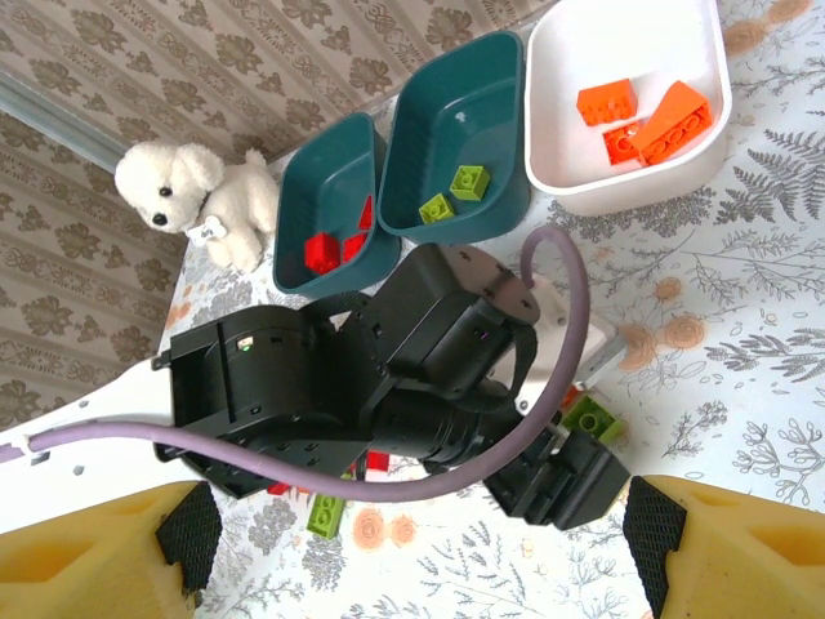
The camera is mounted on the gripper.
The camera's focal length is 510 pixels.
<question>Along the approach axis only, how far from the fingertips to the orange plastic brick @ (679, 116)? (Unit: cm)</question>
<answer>Close to 37.5 centimeters.</answer>
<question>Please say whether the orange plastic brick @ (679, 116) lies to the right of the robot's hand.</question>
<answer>Yes.</answer>
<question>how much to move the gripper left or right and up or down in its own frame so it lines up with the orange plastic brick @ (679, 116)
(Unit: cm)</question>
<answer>Move 22.2 centimeters right and 4.1 centimeters up.</answer>
